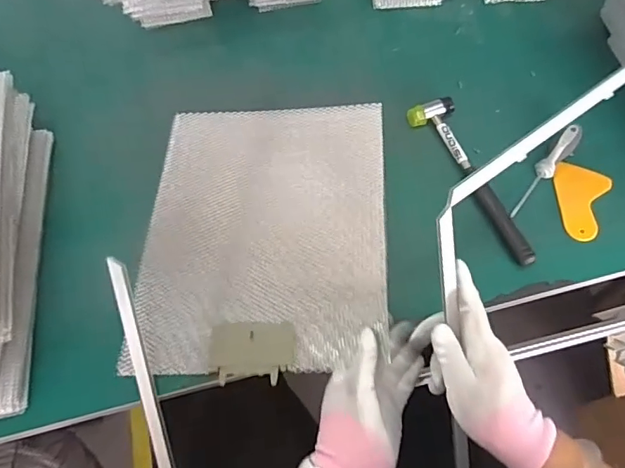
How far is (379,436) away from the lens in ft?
1.416

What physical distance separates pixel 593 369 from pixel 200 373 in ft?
2.844

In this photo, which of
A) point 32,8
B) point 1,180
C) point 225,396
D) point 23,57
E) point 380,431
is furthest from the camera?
point 32,8

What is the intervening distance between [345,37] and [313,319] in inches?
17.66

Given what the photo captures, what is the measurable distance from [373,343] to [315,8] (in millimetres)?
539

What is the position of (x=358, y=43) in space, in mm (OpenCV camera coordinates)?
(72, -292, 715)

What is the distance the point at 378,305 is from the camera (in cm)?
49.2

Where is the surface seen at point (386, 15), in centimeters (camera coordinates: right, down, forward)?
(11.6, -34.0, 71.8)

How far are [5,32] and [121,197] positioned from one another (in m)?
0.313

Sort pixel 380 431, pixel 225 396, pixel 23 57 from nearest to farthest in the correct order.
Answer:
pixel 380 431 → pixel 225 396 → pixel 23 57

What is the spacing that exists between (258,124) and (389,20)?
10.93 inches

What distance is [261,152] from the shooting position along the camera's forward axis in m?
0.623

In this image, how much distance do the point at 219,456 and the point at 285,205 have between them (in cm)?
29.0

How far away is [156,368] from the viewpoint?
1.684ft

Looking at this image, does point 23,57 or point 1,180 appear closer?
point 1,180

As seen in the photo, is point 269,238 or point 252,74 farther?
point 252,74

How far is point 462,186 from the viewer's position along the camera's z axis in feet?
1.387

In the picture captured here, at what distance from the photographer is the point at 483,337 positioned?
0.417 m

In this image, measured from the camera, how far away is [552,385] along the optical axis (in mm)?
1088

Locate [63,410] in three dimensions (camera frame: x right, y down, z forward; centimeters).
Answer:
(-28.0, 19.8, 59.7)

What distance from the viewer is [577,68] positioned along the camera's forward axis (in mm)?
724

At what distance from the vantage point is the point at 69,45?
2.274 ft

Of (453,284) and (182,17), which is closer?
(453,284)
